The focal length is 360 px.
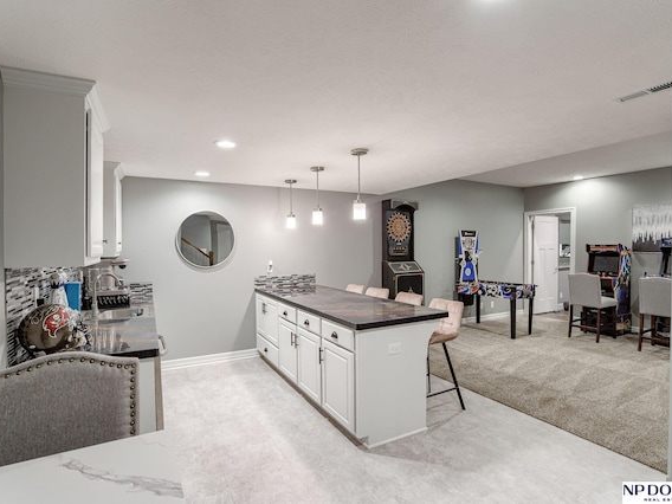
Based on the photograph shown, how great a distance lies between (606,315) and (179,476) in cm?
643

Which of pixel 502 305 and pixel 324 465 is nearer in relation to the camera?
pixel 324 465

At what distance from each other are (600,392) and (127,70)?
4.43 m

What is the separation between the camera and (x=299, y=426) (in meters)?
2.87

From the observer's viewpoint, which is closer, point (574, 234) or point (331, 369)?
point (331, 369)

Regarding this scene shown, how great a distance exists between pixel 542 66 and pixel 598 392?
3.17 meters

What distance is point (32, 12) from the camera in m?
1.24

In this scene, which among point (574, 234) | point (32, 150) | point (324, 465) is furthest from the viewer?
point (574, 234)

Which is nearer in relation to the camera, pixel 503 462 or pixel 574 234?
pixel 503 462

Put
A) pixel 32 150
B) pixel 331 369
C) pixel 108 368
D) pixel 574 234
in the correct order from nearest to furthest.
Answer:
pixel 108 368, pixel 32 150, pixel 331 369, pixel 574 234

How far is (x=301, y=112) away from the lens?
221cm

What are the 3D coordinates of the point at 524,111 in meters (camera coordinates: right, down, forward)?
(1.16, -0.86, 2.26)

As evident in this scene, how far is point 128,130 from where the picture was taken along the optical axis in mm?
2485

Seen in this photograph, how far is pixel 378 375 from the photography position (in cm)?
257

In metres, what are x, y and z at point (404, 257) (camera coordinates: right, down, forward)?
(1.07, 0.08, 5.78)

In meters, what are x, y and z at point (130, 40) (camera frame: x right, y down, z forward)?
(-0.81, -0.83, 1.42)

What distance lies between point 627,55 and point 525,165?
3692 mm

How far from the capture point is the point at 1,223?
162 cm

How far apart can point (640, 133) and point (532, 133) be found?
0.78 meters

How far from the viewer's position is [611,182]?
5939mm

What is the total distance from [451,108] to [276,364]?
3.10 meters

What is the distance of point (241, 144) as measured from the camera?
9.37ft

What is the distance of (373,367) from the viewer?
2.54 meters
